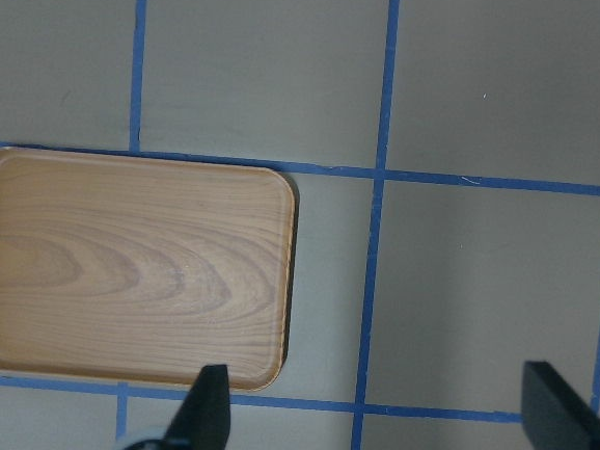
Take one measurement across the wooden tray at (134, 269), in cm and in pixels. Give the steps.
Actual size: about 22.7 cm
Edges: (133, 381), (151, 159)
Size in the image = sqrt((151 - 133)^2 + (381 - 159)^2) = 223 px
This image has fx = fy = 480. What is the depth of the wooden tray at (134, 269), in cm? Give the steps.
Depth = focal length * actual size / size in the image = 480 * 22.7 / 223 = 48.9 cm
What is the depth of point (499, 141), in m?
0.478
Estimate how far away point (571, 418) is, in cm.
11.6
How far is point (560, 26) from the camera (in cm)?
47.1
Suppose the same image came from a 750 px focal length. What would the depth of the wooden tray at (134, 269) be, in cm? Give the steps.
Depth = focal length * actual size / size in the image = 750 * 22.7 / 223 = 76.3 cm
